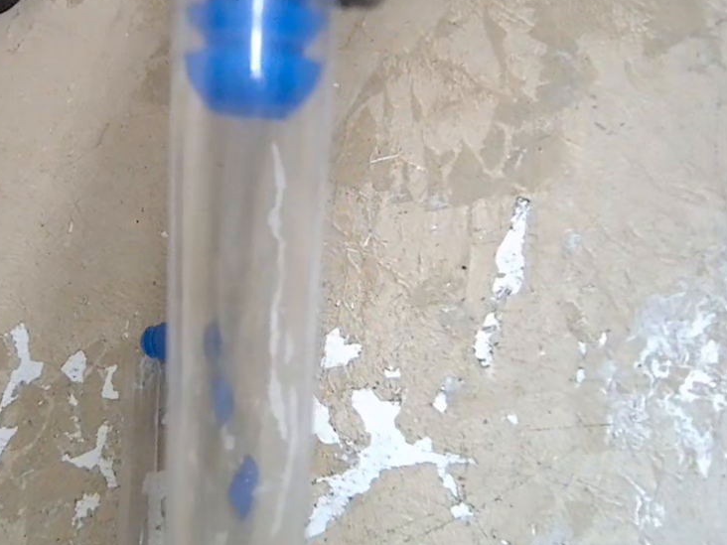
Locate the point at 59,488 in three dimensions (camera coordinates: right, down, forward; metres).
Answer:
(-0.136, 0.091, 0.274)

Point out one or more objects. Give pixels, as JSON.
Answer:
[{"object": "tube", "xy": [229, 242]}]

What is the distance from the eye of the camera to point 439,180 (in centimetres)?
30.4

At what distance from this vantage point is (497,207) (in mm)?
294

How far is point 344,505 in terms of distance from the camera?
0.252 meters

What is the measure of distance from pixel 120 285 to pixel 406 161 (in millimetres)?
146

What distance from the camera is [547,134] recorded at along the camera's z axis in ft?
0.997

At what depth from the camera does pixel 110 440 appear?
28.0cm

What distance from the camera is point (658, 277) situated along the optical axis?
26.9 cm

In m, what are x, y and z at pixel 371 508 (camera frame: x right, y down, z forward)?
(0.001, 0.082, 0.250)

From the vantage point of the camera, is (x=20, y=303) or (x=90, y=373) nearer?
(x=90, y=373)

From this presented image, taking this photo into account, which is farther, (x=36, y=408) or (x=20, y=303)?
(x=20, y=303)

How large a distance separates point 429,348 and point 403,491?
0.053m

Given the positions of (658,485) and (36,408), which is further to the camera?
(36,408)

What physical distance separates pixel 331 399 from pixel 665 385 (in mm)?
115

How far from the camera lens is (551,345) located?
0.265m

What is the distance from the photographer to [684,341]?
258 mm

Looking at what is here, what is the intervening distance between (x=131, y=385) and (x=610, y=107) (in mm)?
231
